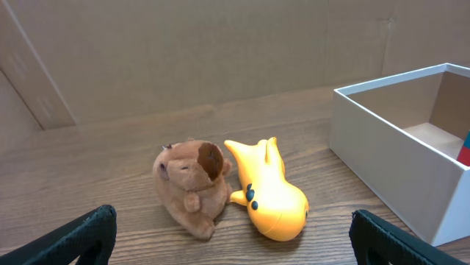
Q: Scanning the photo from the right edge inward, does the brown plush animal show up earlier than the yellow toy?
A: No
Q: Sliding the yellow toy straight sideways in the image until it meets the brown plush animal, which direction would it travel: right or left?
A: Left
